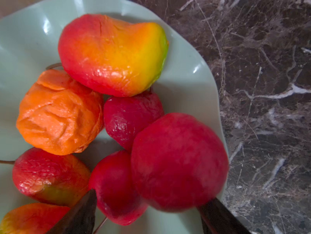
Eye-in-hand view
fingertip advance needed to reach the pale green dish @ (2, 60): 6.0 cm
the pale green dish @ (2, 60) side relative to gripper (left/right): Left
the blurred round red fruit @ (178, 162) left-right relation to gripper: Right
